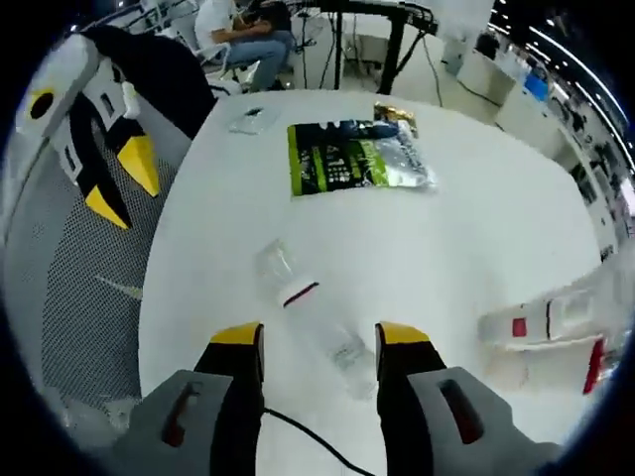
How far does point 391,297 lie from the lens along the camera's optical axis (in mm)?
150

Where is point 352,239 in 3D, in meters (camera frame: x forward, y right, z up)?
(0.169, 0.027, -0.004)

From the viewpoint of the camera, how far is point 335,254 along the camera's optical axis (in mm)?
164

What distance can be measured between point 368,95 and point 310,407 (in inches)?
15.41

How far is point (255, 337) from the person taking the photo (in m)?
0.085

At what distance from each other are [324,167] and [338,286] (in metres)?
0.113

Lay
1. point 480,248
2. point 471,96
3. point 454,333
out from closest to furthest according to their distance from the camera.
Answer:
point 454,333
point 480,248
point 471,96

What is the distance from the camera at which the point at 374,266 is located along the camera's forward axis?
0.526 ft

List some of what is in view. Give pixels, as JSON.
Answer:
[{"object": "clear bottle", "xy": [310, 315]}]

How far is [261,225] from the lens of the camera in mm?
172

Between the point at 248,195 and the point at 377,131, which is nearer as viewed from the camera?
the point at 248,195

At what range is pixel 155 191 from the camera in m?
0.113

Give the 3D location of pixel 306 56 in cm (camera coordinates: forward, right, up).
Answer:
(111.5, -9.5, 129.5)

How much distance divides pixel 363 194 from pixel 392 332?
12.9 cm

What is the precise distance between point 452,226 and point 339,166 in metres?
0.128

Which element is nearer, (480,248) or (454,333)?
(454,333)

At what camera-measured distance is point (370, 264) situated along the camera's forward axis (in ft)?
0.528

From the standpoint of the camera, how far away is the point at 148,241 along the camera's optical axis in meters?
0.171
